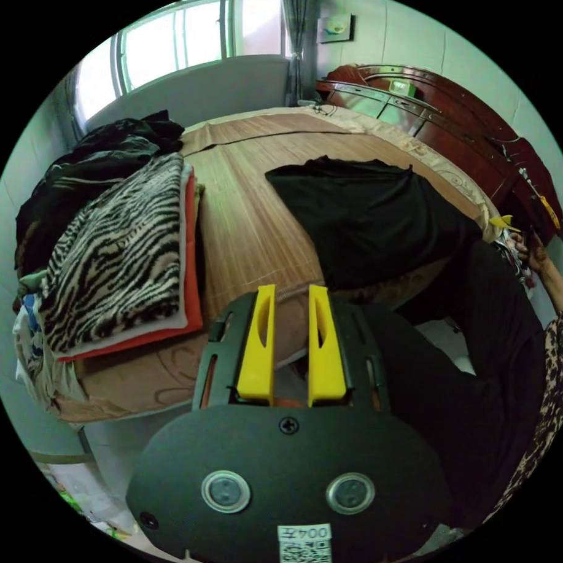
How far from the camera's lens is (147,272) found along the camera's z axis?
18.6 cm

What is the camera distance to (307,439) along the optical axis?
39 millimetres

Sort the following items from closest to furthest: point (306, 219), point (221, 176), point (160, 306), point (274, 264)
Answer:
1. point (160, 306)
2. point (274, 264)
3. point (306, 219)
4. point (221, 176)

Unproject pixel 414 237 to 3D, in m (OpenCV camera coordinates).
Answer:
(0.306, -0.107, 0.325)

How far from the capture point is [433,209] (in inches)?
15.00

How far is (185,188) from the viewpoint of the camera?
1.013 ft

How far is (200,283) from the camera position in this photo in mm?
284

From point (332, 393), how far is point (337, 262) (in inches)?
9.86

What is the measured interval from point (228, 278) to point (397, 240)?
35.1cm

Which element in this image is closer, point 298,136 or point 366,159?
point 366,159

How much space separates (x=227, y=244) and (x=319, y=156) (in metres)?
0.52

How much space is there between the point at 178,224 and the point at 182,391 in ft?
0.99

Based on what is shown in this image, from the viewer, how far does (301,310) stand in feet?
0.90

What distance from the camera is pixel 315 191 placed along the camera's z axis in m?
0.39

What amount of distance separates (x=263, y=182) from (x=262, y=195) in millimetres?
76

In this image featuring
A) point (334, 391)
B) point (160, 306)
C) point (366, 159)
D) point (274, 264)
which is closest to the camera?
point (334, 391)

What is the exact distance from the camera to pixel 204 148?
0.64m

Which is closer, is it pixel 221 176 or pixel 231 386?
pixel 231 386

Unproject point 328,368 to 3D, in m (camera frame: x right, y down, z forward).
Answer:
(0.020, 0.037, 0.068)

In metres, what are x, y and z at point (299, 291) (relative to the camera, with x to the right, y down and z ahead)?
(0.027, 0.016, 0.267)

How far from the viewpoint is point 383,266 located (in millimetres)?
296

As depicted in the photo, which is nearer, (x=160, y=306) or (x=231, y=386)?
(x=231, y=386)

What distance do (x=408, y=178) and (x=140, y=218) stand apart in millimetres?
792
